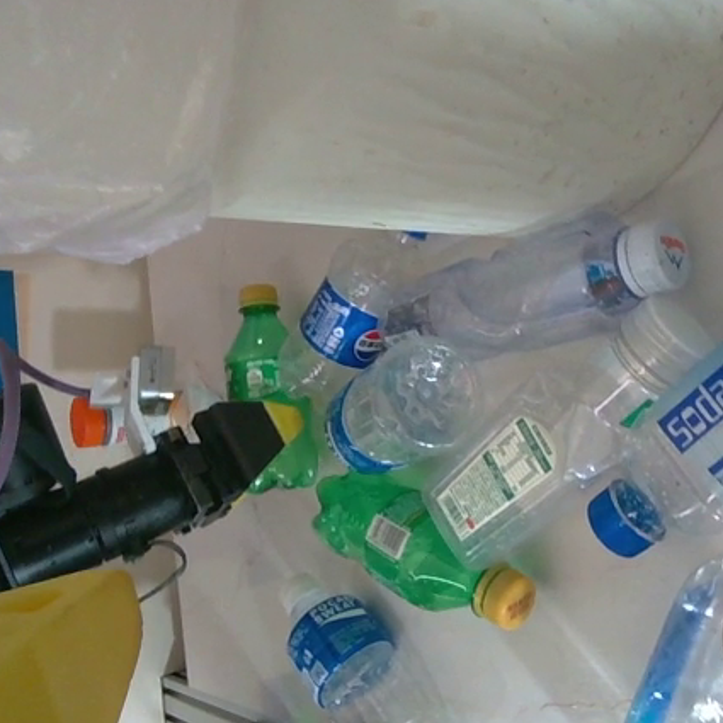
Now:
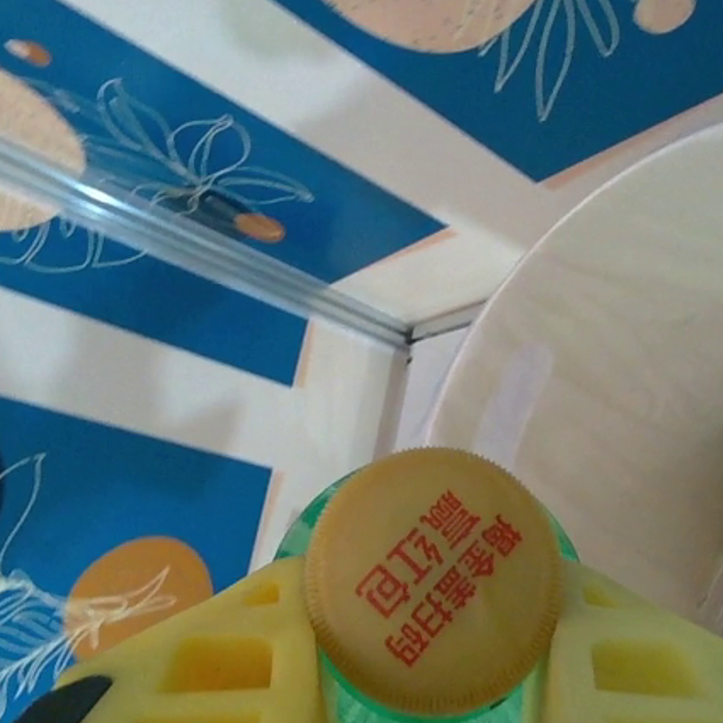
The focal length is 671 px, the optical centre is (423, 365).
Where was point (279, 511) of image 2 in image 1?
[38, 313]
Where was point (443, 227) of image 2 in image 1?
out of view
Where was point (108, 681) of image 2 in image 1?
on the gripper
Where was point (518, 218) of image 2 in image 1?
out of view
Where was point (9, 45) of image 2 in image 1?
out of view
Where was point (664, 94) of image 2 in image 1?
out of view
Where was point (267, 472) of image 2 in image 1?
[8, 276]
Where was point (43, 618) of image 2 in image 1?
out of view
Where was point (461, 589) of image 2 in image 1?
moved
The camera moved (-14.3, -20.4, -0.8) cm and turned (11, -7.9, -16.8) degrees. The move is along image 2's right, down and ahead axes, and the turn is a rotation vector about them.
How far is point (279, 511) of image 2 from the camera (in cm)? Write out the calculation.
Same point in image 1: (38, 313)
Lens distortion: small
With the camera's turn undone = (38, 313) rotated by (-11, 7.9, 16.8) degrees = (165, 351)
Parallax in y = 351 − 511 = -160 px
Pixels from centre = 351 − 365 = -14 px
Depth = (focal length × move down − pixels from centre × move ahead) / parallax = (671 × (-20.4) − (-14) × (-0.8)) / (-160) = (-13688.4 − 11.2) / (-160) = -13699.6 / (-160) = 85.6 cm
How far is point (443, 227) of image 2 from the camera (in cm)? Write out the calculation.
Same point in image 1: out of view, so can't triangulate
Depth ≈ 70.8 cm
